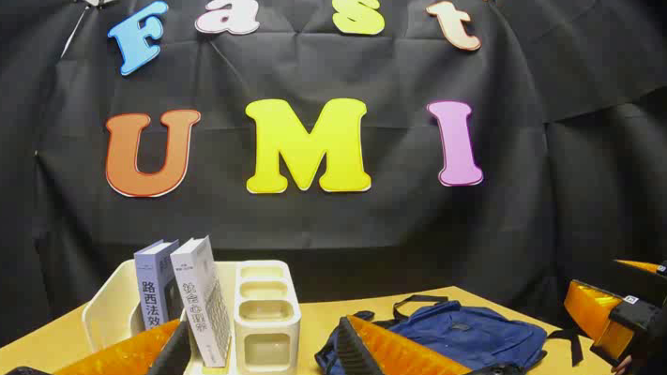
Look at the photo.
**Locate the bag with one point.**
<470, 335>

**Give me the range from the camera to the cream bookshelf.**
17.0 inches

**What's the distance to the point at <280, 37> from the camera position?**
32.9 inches

